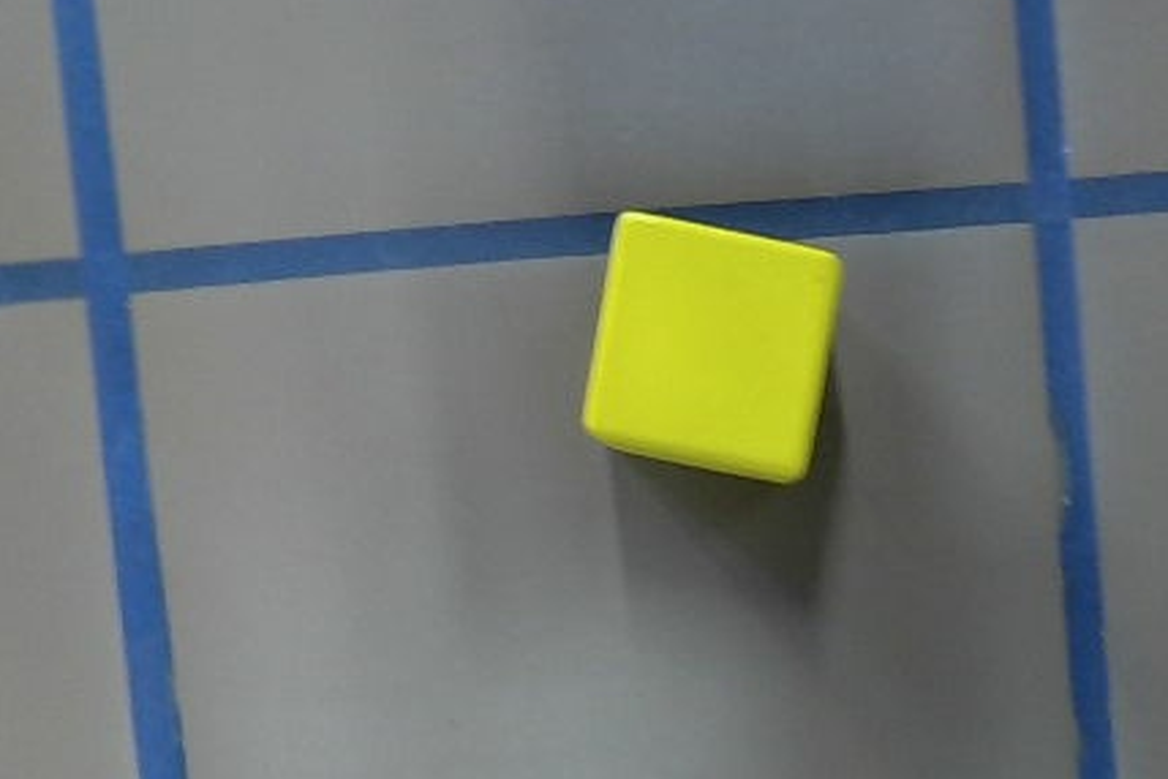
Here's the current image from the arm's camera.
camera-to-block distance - 26.9 cm
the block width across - 4.9 cm
